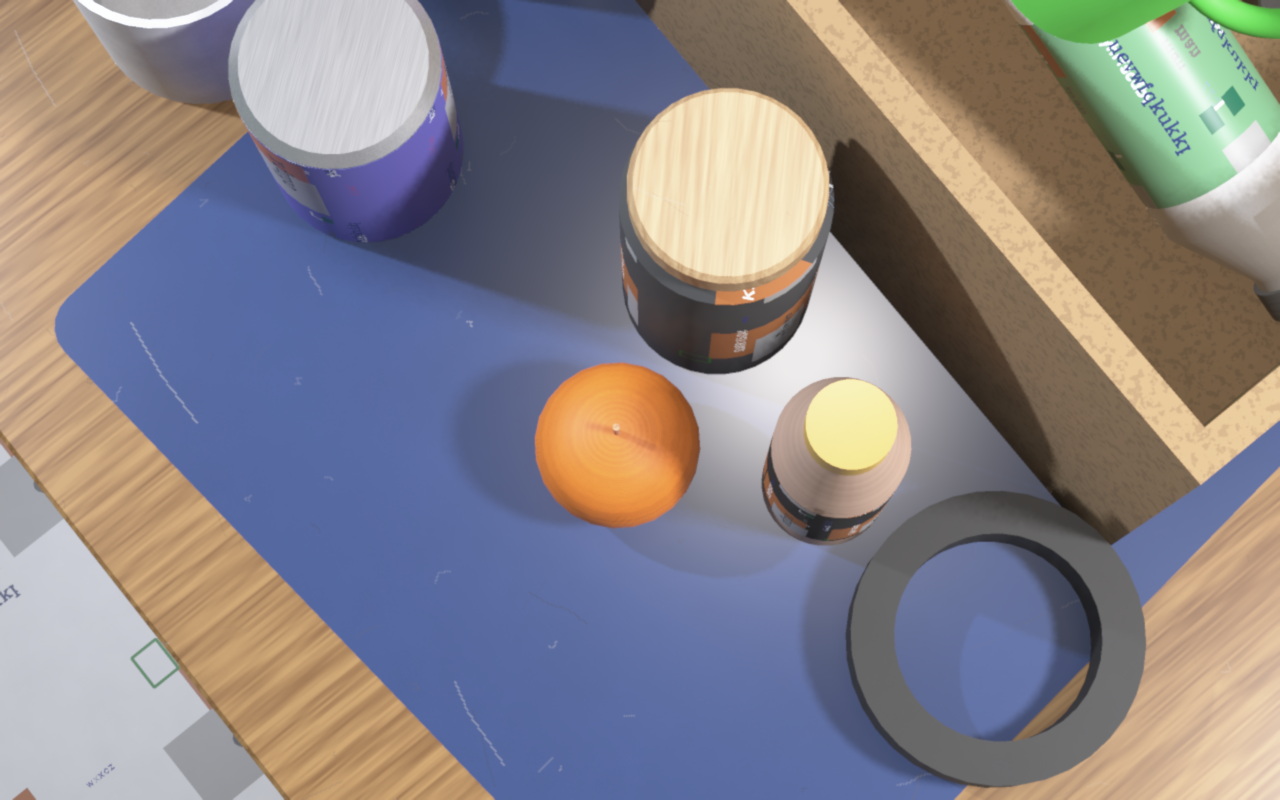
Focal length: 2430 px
Say which is nearer to the lens: the surface at 837,224 or the jar @ 722,229. Tell me briefly.
Looks like the jar @ 722,229.
What's the as-the-crow-flies distance from the bottle @ 834,460 to the jar @ 722,229 in inches? No need to be exact. Answer in a sentence.
My estimate is 3 inches.
How far away from the viewer does the can @ 349,111 sit in inches? No need to be exact. Tell me briefly.
33 inches from the camera.
How far does the bottle @ 834,460 lie from the point of view of this shot in inches? No need to be exact. Answer in a sentence.
The depth is 31 inches.
Could you estimate how far the surface at 768,763 is from the camera in inches? No need to be exact. Tell me briefly.
Approximately 35 inches.
i need the depth for the surface at 168,5
Answer in inches. No need to be exact. Answer in a sentence.
The depth is 38 inches.
Is the surface at 63,350 at less than 55 inches from the camera? Reply YES or NO.
YES
